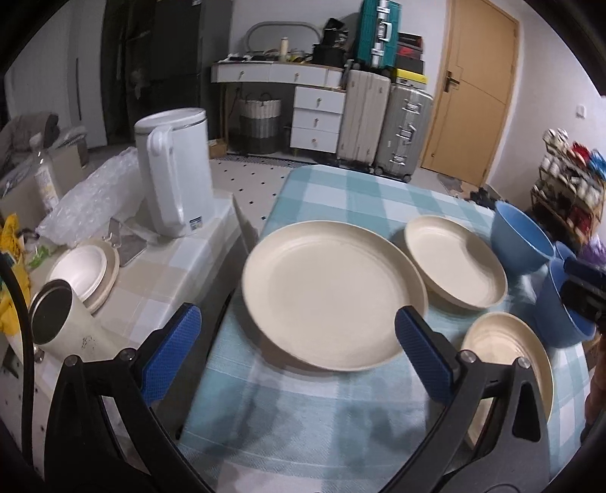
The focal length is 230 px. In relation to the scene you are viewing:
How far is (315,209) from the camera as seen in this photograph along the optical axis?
394mm

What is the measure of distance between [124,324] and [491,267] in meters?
0.608

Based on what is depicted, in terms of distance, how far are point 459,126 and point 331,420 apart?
8.311ft

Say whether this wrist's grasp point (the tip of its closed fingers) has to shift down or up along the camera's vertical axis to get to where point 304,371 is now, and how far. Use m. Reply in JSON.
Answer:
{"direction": "down", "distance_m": 0.086}

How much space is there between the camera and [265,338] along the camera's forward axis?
0.207m

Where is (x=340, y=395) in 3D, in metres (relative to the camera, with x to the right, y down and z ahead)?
(0.039, 0.139, 0.166)

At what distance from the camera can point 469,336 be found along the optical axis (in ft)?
0.591

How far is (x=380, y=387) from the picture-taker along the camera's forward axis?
0.172 m

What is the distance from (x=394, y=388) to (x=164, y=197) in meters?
0.394

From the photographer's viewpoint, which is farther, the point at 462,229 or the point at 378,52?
the point at 378,52

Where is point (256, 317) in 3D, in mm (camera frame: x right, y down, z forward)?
(-37, 77, 210)

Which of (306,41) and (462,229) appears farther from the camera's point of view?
(306,41)

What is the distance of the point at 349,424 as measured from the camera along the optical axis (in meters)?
0.144

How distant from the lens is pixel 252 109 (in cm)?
155.7

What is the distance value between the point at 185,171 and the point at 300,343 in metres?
0.333

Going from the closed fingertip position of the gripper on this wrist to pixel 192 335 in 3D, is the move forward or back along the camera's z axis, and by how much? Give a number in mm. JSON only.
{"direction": "back", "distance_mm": 40}

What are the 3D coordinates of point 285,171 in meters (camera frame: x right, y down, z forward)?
(-0.078, -0.459, 1.603)

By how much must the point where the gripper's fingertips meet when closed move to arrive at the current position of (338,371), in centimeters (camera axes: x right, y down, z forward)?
(3.9, 9.0, 5.5)

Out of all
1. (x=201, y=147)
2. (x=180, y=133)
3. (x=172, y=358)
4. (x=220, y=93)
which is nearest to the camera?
(x=172, y=358)

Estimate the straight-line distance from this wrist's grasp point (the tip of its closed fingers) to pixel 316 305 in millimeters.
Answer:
121

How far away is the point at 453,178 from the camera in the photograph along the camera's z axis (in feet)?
6.726

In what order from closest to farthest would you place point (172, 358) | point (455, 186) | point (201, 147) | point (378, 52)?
point (172, 358) < point (201, 147) < point (378, 52) < point (455, 186)

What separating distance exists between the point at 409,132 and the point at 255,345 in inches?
68.83

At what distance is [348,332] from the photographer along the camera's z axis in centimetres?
22.0

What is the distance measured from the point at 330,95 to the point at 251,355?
1699 millimetres

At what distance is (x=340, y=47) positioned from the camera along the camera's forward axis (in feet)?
4.209
